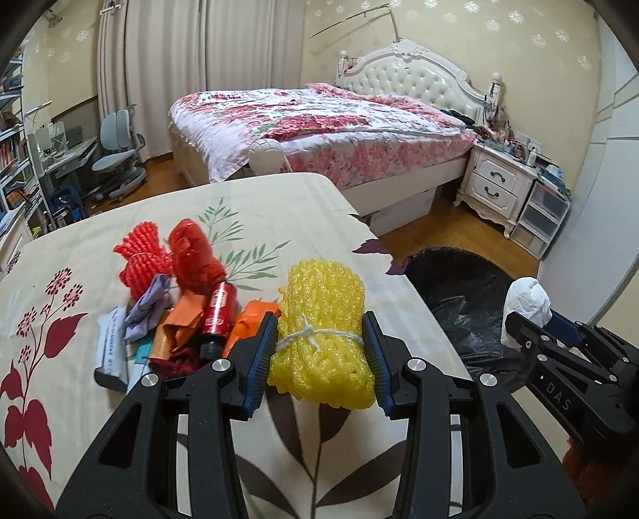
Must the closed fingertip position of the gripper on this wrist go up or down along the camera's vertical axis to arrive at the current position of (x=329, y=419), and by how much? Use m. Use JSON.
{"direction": "down", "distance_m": 0.076}

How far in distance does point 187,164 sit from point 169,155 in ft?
3.906

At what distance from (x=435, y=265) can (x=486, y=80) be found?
216.8 centimetres

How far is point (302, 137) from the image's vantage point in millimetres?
681

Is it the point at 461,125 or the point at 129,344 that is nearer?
the point at 129,344

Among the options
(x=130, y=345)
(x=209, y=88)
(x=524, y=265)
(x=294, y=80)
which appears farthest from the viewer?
(x=294, y=80)

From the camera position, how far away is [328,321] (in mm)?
100

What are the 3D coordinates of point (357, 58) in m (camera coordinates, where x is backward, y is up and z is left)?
(-2.133, 2.294, -0.428)

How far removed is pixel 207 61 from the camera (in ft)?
6.059

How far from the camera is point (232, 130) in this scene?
0.663m

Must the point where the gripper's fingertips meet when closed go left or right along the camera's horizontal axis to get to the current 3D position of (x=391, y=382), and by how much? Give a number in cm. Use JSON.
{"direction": "right", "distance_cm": 2.3}

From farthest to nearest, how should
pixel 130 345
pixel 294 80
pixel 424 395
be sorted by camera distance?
pixel 294 80 → pixel 130 345 → pixel 424 395

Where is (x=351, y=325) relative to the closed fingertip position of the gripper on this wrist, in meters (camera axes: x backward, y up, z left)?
(0.028, 0.006, -0.014)

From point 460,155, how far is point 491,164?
0.895 ft

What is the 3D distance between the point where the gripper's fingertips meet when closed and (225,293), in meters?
0.097

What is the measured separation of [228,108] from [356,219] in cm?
116.0

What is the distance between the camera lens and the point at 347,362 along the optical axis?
0.277ft

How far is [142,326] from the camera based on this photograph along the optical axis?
6.17 inches

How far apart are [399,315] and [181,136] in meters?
1.326

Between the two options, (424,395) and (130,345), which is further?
(130,345)

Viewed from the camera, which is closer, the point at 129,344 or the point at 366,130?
the point at 129,344

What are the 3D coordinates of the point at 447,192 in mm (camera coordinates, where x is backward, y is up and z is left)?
(-1850, 559, -1080)

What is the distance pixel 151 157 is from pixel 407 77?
286.7cm

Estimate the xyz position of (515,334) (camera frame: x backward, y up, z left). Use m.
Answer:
(-0.133, -0.057, -0.144)

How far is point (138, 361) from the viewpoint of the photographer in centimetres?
14.3

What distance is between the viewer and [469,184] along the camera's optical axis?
1590 mm

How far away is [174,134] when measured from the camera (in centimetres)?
151.1
